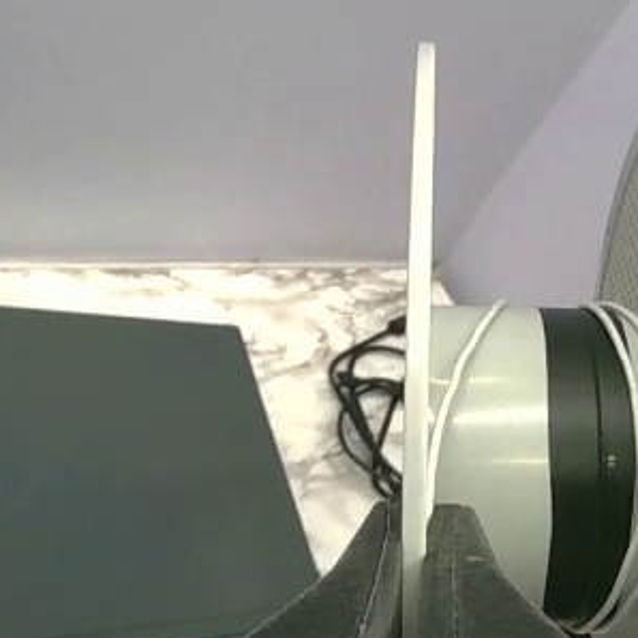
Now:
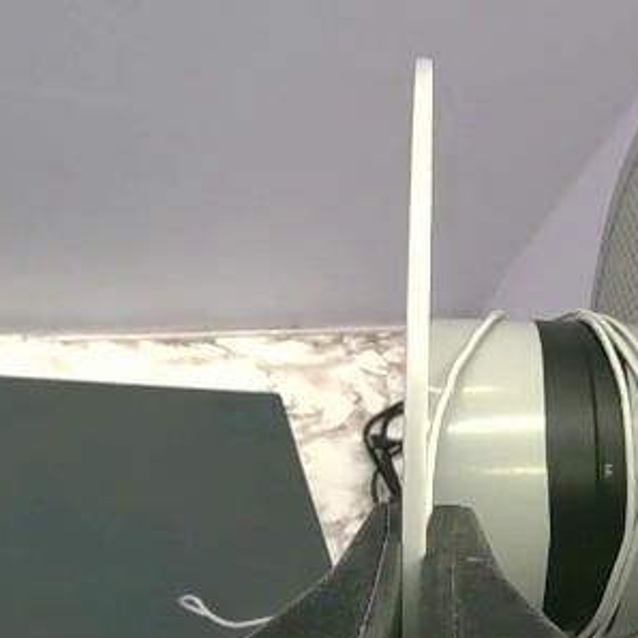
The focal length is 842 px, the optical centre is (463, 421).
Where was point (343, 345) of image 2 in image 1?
[307, 280]
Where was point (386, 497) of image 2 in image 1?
[353, 439]
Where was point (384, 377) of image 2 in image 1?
[350, 315]
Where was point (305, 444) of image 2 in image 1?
[266, 381]
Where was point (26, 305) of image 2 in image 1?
out of view
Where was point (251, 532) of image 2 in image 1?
[208, 471]
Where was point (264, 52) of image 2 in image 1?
out of view
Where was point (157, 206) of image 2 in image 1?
[101, 118]
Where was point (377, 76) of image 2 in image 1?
out of view
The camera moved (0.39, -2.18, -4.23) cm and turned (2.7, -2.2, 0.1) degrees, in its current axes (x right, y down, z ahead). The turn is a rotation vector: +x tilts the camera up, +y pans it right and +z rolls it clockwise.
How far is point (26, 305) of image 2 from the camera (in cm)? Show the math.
Match in image 1: out of view, so can't triangulate
Depth ≈ 72.9 cm
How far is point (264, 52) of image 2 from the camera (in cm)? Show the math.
Match in image 1: out of view, so can't triangulate
Depth ≈ 64.4 cm
